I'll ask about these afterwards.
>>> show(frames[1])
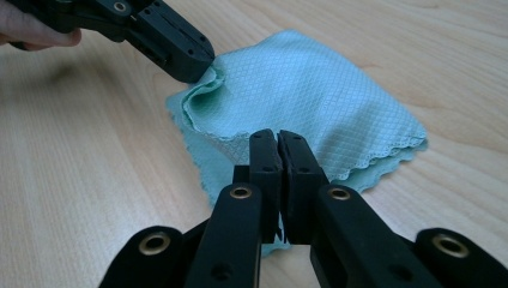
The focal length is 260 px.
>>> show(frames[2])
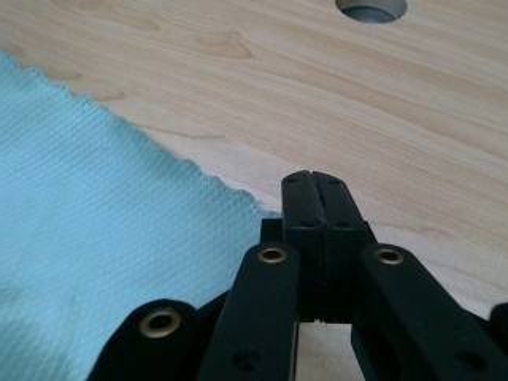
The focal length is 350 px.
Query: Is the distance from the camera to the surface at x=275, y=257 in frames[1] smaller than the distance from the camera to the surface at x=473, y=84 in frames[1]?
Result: yes
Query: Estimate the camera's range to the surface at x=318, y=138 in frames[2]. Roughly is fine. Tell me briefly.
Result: Close to 17 cm.
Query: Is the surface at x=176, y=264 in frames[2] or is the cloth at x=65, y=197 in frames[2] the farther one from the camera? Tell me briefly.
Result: The cloth at x=65, y=197 in frames[2] is deeper.
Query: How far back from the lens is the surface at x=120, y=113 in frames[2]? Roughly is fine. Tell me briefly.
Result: That's 19 cm.
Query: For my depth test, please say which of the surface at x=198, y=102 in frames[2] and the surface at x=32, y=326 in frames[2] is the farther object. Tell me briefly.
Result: The surface at x=198, y=102 in frames[2] is further away.
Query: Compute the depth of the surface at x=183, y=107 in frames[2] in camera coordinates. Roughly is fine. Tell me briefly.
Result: The camera is 19 cm from the surface at x=183, y=107 in frames[2].
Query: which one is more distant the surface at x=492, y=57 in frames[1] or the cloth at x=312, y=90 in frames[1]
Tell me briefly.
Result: The surface at x=492, y=57 in frames[1] sits farther back.
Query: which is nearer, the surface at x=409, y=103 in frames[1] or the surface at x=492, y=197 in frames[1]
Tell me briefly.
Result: The surface at x=492, y=197 in frames[1] is nearer the lens.
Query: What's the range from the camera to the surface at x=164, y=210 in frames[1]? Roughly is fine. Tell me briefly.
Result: 14 cm.
